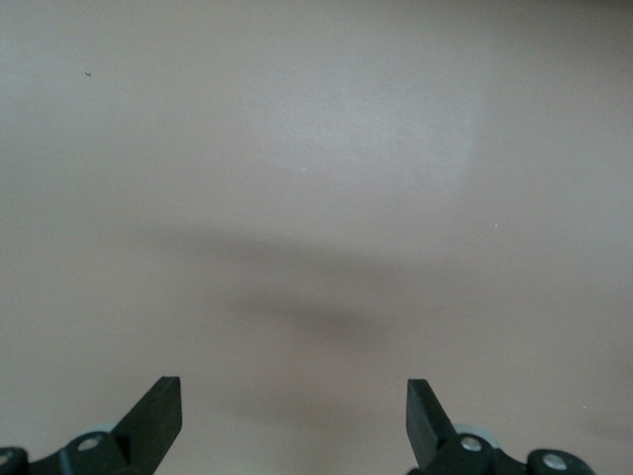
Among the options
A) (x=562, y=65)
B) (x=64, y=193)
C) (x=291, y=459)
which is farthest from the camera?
(x=291, y=459)

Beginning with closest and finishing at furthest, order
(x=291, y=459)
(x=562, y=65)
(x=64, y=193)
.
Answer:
(x=562, y=65) → (x=64, y=193) → (x=291, y=459)

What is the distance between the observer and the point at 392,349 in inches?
21.76

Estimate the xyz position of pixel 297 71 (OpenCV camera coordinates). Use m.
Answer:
(-0.029, -0.221, 0.497)

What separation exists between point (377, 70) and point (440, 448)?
47.8cm

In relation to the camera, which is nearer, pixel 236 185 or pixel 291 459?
pixel 236 185

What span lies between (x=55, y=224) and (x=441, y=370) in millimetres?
591

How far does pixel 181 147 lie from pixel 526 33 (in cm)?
47.1

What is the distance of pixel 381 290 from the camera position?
0.540 meters

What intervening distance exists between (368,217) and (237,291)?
8.33 inches

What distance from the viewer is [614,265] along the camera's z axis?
20.66 inches

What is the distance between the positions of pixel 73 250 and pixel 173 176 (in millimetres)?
184

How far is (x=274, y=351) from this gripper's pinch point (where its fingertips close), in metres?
0.410

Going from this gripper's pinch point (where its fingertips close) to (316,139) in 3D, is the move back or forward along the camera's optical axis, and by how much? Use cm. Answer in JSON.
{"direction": "forward", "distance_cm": 34.6}

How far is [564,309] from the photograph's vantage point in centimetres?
53.7

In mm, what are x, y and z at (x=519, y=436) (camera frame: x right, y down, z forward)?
(300, 292, 569)

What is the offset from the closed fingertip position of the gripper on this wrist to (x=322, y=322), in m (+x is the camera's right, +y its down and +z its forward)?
(0.015, 0.053, 0.385)

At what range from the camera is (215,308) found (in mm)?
551

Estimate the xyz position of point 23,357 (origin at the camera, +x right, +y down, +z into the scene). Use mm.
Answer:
(-446, 174, 572)

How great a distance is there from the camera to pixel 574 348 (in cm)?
54.5

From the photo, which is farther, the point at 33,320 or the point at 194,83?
the point at 33,320

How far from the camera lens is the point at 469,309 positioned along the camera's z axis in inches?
21.27

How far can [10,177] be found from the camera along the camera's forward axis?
0.529 meters

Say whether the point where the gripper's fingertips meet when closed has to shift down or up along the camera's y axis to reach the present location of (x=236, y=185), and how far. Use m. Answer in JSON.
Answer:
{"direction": "up", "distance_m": 0.139}

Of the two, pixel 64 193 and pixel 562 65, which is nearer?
pixel 562 65

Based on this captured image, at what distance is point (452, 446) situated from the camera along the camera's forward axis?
10.4cm

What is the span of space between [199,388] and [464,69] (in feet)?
1.901
